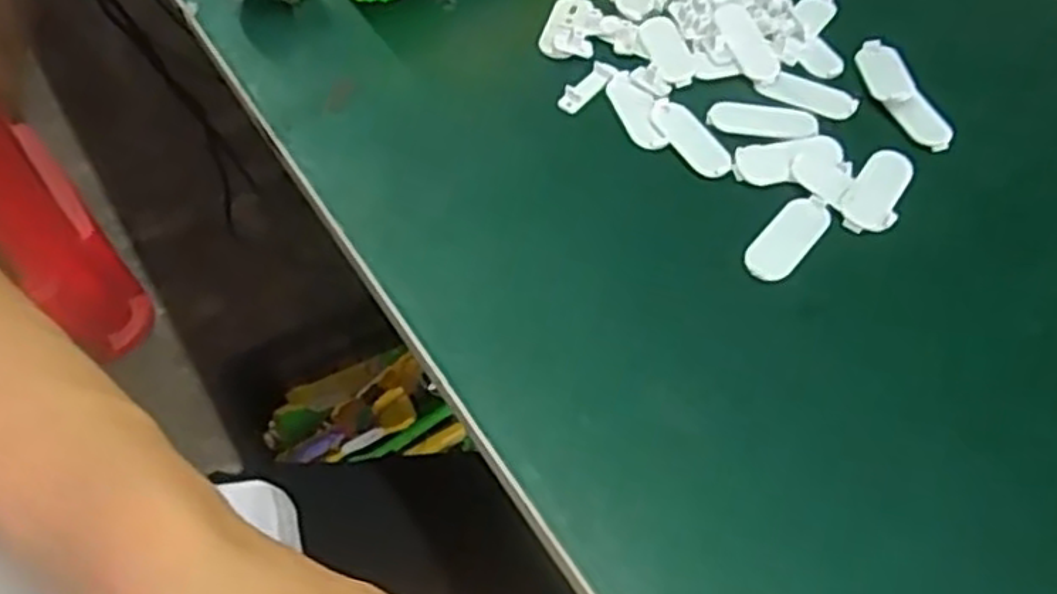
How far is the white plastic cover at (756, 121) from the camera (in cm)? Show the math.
Edges: (706, 115), (818, 127)
Physical size ~ 5.1 cm
Size in pixels = sqrt((818 - 706)**2 + (127 - 115)**2) = 113 px
Focal length ~ 870 px
Distance = focal length * physical size / size in pixels = 870 * 5.1 / 113 = 39.3 cm
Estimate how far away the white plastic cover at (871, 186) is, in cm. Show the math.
Edges: (892, 150), (859, 231)
Physical size ~ 3.8 cm
Size in pixels = sqrt((892 - 859)**2 + (231 - 150)**2) = 87 px
Distance = focal length * physical size / size in pixels = 870 * 3.8 / 87 = 38.0 cm
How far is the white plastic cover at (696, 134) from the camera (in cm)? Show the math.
Edges: (656, 102), (725, 176)
Physical size ~ 4.5 cm
Size in pixels = sqrt((725 - 656)**2 + (176 - 102)**2) = 101 px
Distance = focal length * physical size / size in pixels = 870 * 4.5 / 101 = 38.8 cm
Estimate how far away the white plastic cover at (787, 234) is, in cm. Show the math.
Edges: (821, 201), (754, 277)
Physical size ~ 4.2 cm
Size in pixels = sqrt((821 - 754)**2 + (277 - 201)**2) = 101 px
Distance = focal length * physical size / size in pixels = 870 * 4.2 / 101 = 36.2 cm
